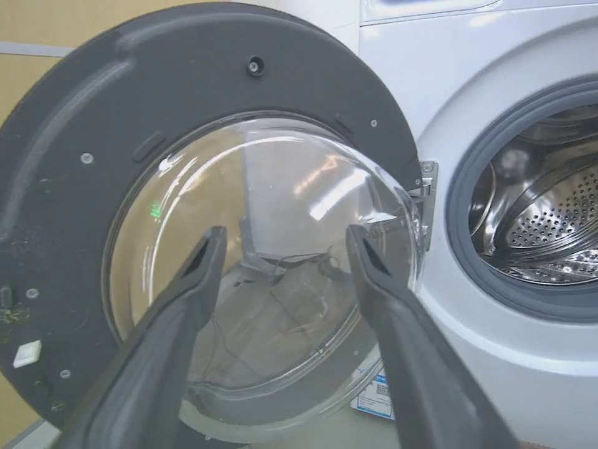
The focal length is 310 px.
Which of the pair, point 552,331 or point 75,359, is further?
point 552,331

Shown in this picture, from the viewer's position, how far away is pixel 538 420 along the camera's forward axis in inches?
20.07

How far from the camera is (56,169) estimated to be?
0.653ft

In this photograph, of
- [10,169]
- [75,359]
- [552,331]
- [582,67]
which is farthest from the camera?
[552,331]

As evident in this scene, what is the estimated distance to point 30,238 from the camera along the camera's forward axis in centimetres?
20.3

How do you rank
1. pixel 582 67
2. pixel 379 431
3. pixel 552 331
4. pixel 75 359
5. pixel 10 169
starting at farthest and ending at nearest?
pixel 379 431
pixel 552 331
pixel 582 67
pixel 75 359
pixel 10 169

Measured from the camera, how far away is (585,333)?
0.442 metres

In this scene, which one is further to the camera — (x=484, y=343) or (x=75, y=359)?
(x=484, y=343)

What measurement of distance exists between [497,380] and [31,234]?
2.141ft

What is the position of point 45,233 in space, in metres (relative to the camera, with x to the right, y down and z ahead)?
(-0.179, 0.007, 0.206)

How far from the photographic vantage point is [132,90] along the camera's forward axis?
0.208 metres

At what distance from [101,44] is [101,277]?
0.167 m

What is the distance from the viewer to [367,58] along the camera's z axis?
407 millimetres

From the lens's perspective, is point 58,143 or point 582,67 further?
point 582,67

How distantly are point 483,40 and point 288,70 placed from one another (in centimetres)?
26.5

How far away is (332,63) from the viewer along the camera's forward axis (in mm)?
281

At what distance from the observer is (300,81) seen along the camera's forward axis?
27.0cm

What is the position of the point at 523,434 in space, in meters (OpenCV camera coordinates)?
(0.396, 0.371, 0.530)

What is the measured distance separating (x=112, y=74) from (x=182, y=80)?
4.6cm

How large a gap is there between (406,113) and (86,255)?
0.401m

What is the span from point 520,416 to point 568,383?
0.106m

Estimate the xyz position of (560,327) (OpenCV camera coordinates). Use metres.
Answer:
(0.394, 0.155, 0.454)

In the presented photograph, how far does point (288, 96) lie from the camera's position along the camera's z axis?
0.880 ft
